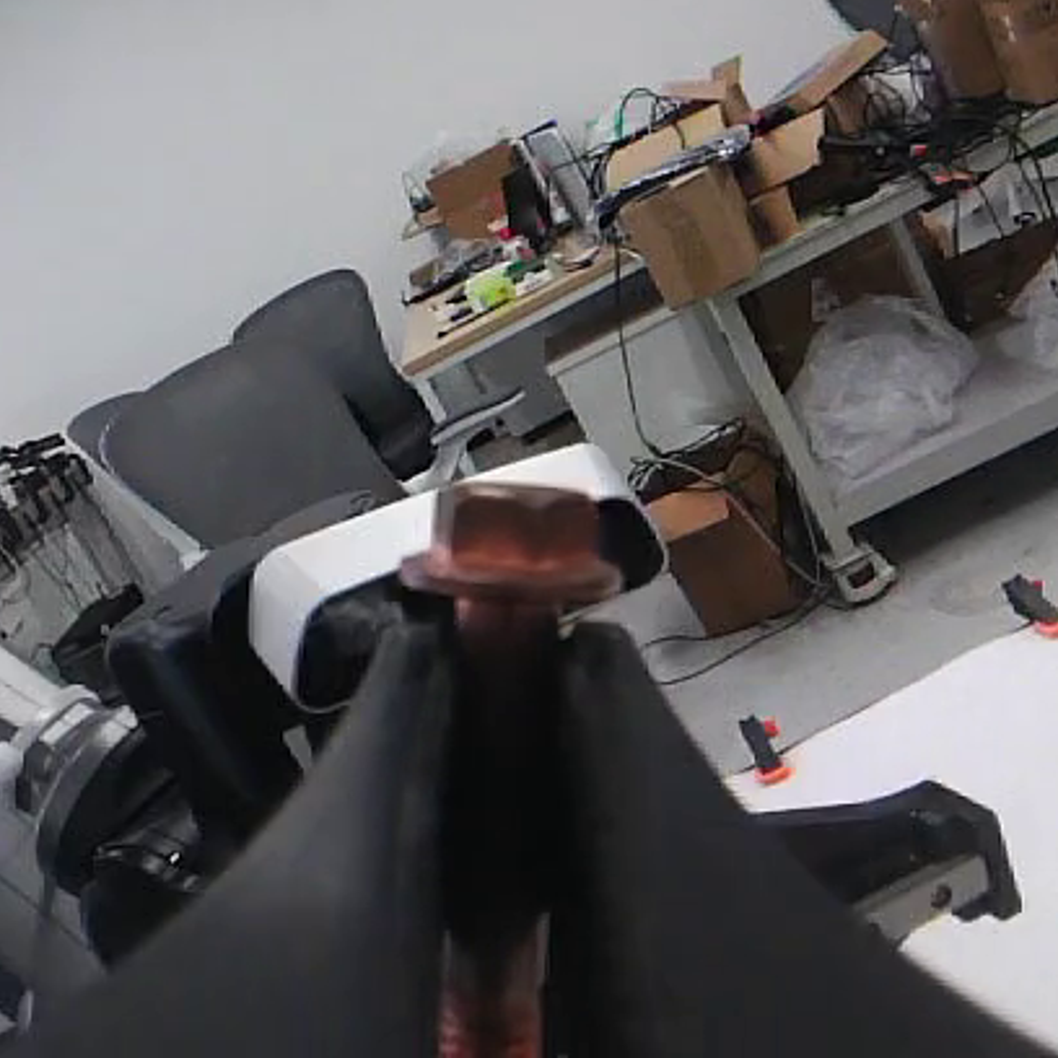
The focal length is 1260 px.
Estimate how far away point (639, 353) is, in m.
2.687
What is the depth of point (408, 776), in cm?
8.2
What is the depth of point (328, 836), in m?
0.073
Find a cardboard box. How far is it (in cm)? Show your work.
Pixel: (698, 242)
Opposite edges: (669, 184), (724, 287)
Span in the image = √((724 − 669)² + (287 − 184)²) = 117 px
True span ≈ 20.4 cm
Distance = focal length × true span / span in the image = 1260 × 20.4 / 117 = 219.7 cm
